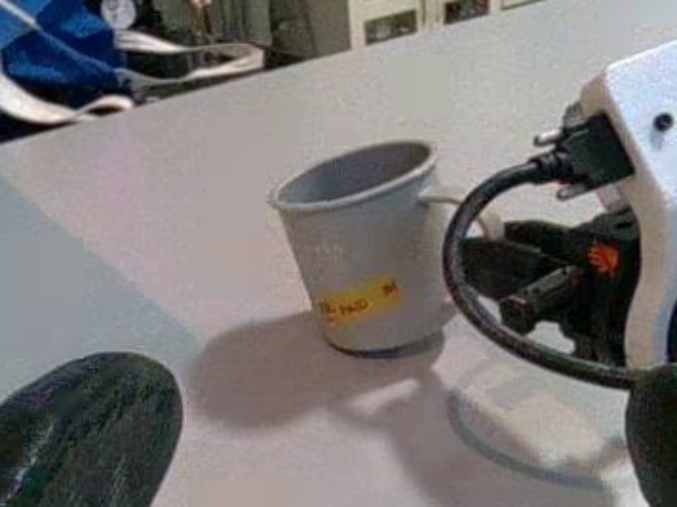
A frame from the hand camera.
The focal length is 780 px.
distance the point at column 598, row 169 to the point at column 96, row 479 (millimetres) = 194
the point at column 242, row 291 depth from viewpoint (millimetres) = 432
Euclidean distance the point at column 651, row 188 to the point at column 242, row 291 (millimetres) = 251
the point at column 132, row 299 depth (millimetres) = 436
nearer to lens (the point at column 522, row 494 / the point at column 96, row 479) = point at column 96, row 479
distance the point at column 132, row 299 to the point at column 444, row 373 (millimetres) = 188
